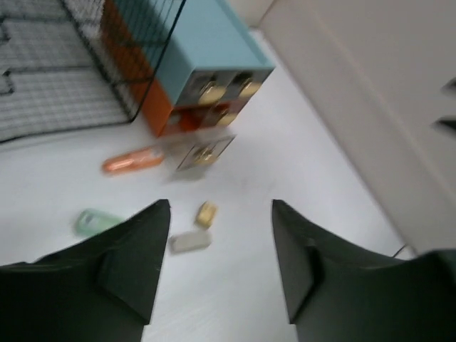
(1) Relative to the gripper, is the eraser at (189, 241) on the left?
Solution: Yep.
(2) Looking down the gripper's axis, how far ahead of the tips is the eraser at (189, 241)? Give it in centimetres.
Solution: 8 cm.
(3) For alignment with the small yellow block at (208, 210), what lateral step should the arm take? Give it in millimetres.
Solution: 25 mm left.
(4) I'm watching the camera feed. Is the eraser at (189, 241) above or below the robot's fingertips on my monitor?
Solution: Below.
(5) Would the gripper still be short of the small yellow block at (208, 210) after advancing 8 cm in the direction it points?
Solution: Yep.
